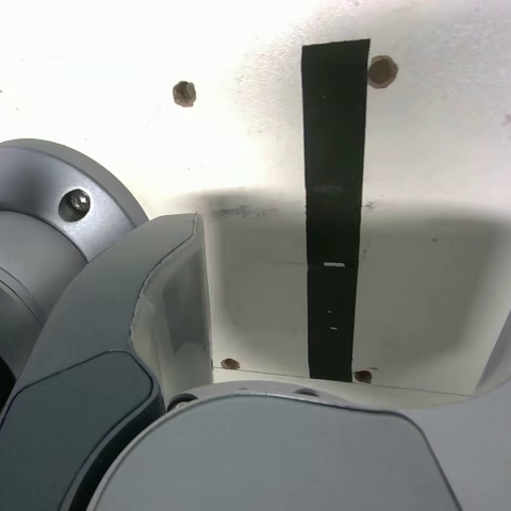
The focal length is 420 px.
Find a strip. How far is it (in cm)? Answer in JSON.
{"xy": [334, 213], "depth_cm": 15.5}
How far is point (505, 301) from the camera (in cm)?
15.6
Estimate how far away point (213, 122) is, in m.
0.149
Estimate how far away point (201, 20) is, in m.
0.132
